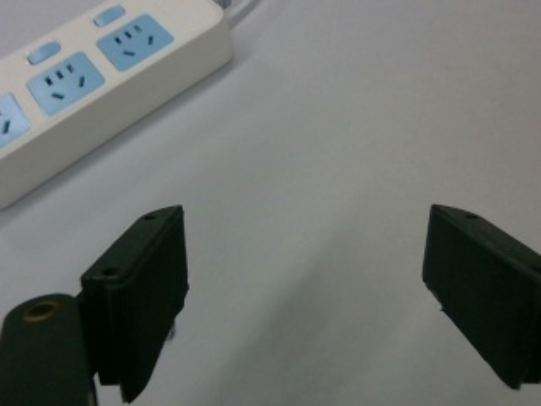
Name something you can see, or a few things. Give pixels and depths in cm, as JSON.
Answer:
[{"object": "power strip", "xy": [71, 93], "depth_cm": 18.7}]

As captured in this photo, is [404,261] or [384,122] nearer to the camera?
[404,261]

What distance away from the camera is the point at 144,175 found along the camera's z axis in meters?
0.196

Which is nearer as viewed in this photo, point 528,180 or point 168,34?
point 528,180

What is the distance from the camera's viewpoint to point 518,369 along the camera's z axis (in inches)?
2.71

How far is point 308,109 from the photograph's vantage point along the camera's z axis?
8.02 inches

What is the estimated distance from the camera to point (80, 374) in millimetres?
52

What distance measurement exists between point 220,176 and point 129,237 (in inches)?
4.32

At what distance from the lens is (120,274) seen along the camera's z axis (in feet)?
0.224

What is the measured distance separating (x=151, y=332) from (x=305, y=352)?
0.087m

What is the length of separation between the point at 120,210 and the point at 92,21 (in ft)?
0.380

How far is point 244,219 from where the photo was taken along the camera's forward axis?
177 millimetres

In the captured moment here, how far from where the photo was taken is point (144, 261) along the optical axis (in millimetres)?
74

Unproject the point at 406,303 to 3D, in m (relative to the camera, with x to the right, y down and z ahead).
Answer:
(0.056, 0.041, 0.150)

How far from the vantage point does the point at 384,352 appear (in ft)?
0.468

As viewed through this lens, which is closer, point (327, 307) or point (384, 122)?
point (327, 307)

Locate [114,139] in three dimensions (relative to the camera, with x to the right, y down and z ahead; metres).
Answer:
(-0.089, -0.036, 0.210)

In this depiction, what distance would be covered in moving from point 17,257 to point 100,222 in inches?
1.70
